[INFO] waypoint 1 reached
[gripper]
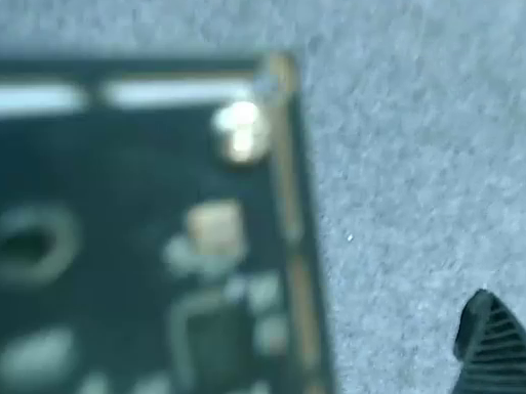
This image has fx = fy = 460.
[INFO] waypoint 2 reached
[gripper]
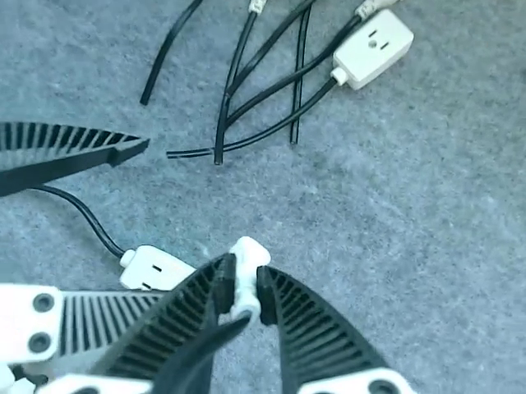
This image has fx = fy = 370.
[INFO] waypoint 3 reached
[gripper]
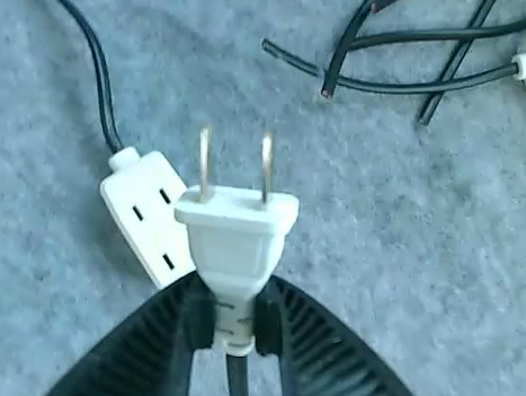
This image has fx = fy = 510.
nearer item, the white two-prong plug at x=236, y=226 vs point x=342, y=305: the white two-prong plug at x=236, y=226
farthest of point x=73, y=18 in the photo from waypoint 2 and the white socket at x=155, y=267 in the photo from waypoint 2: point x=73, y=18 in the photo from waypoint 2
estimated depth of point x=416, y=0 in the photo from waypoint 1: 19.8 centimetres
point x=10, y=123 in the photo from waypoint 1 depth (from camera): 15.8 centimetres
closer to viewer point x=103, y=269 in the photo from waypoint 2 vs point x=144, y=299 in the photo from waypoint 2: point x=144, y=299 in the photo from waypoint 2
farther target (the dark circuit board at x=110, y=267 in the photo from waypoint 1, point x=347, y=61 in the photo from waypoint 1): point x=347, y=61 in the photo from waypoint 1
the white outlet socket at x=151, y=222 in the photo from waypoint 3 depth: 19.5 centimetres
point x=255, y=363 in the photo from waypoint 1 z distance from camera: 18.8 centimetres
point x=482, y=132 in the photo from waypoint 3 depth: 23.7 centimetres
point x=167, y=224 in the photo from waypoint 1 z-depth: 17.0 centimetres
